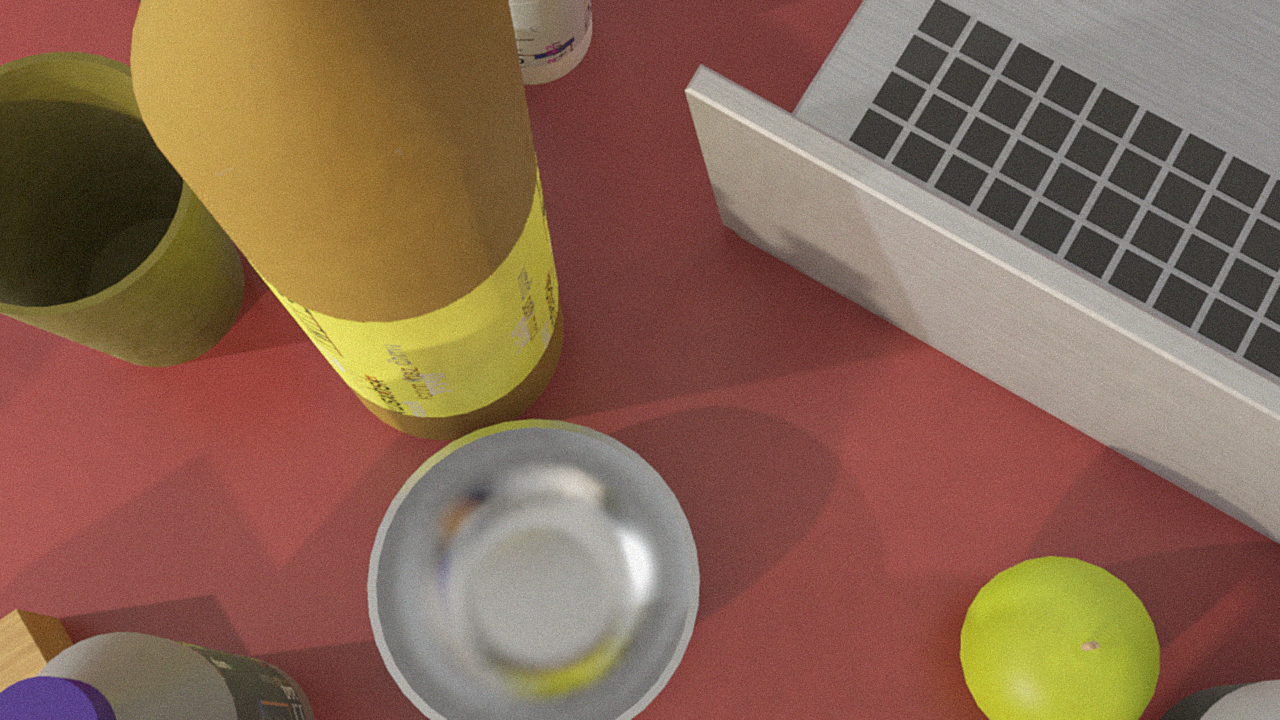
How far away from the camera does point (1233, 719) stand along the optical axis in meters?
0.443

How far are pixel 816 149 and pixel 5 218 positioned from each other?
300mm

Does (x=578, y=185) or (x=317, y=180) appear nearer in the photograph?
(x=317, y=180)

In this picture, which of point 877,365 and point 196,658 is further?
point 877,365

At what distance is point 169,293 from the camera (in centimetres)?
46.6

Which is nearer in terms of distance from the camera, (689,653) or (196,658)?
(196,658)

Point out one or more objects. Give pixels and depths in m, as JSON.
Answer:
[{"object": "bowl", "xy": [533, 578], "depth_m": 0.518}]

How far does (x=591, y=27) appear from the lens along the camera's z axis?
576 millimetres

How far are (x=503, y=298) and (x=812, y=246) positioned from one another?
0.121 meters

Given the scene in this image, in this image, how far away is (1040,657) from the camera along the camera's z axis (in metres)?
0.457

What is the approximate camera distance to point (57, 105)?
0.477 meters

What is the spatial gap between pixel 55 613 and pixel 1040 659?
13.84 inches

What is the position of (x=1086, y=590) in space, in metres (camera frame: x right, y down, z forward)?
(0.148, 0.076, 0.465)

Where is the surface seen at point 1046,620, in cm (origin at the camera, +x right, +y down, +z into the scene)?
(13.3, 8.5, 46.0)

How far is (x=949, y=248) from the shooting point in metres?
0.361

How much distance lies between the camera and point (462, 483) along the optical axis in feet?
1.687

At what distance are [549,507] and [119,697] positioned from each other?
7.59 inches

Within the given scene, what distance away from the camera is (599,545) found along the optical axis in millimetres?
521
